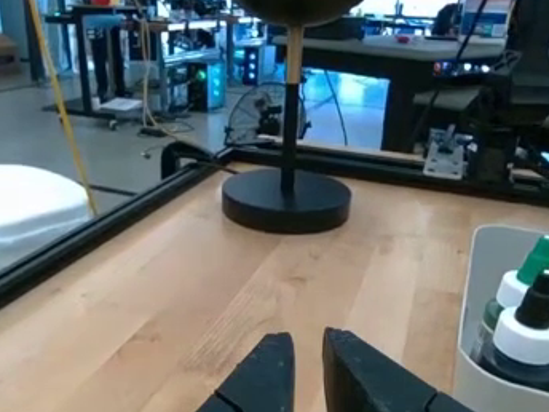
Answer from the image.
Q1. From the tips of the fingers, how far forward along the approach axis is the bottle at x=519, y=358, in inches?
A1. Roughly 4.2 in.

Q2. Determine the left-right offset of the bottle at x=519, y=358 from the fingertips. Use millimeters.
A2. 108 mm right.

